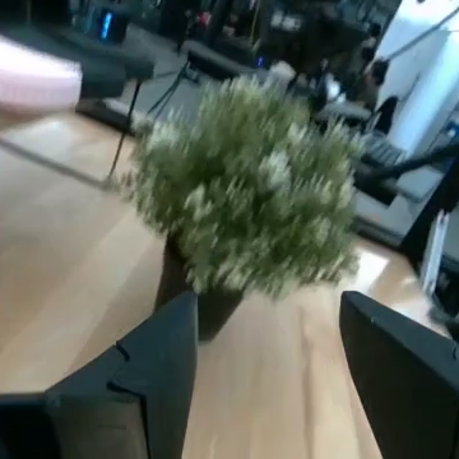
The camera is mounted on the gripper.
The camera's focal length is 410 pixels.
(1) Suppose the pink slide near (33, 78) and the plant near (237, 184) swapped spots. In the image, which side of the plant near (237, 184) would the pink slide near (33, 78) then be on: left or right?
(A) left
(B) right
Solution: (B)
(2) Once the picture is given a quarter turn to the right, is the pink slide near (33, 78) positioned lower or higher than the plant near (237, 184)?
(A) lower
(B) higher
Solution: (B)
